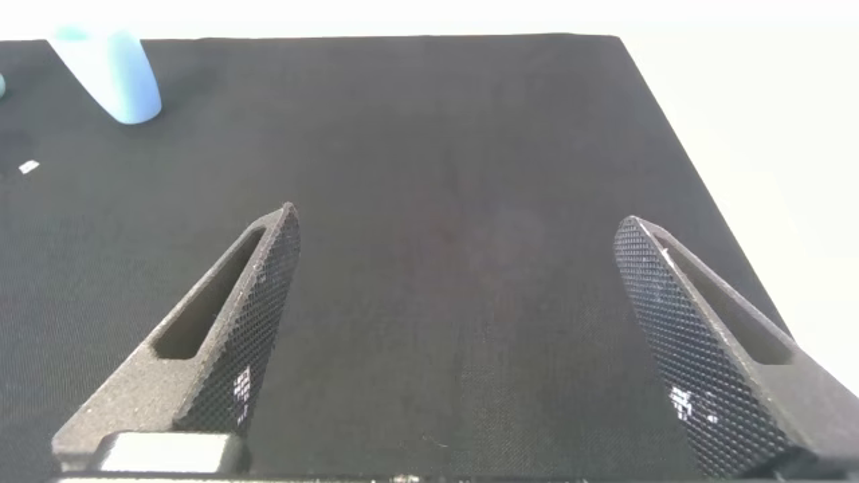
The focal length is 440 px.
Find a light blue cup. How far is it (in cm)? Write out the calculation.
Location: (113, 74)
Opposite edges: (85, 87), (140, 44)
Size in pixels = sqrt((140 - 85)^2 + (87 - 44)^2) = 70 px
Actual size ≈ 7.5 cm
Distance from the camera = focal length * actual size / size in pixels = 440 * 7.5 / 70 = 47.1 cm
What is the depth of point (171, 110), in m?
0.511
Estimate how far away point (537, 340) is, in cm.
31.4
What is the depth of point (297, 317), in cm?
32.9
